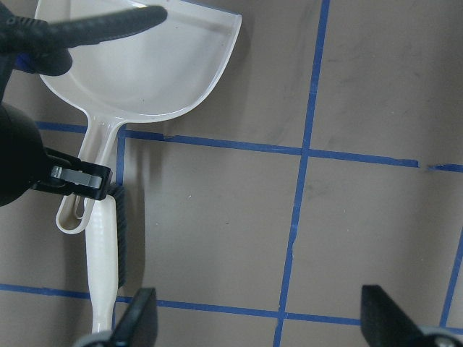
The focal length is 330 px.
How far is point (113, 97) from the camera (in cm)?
43.2
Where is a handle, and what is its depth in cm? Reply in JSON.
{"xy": [102, 228], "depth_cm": 40.7}
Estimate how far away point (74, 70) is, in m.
0.42
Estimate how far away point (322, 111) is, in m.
0.44
